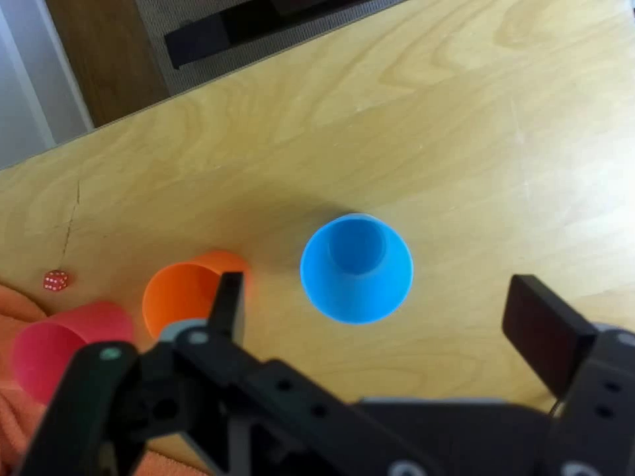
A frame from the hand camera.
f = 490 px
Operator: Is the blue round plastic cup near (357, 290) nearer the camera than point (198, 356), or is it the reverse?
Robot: point (198, 356)
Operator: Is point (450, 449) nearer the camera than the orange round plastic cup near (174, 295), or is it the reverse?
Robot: point (450, 449)
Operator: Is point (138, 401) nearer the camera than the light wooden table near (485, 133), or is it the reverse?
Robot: point (138, 401)
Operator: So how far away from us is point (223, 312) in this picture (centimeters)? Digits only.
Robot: 12.7
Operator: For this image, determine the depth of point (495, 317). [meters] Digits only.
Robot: 0.419
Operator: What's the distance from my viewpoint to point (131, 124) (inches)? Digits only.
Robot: 16.2
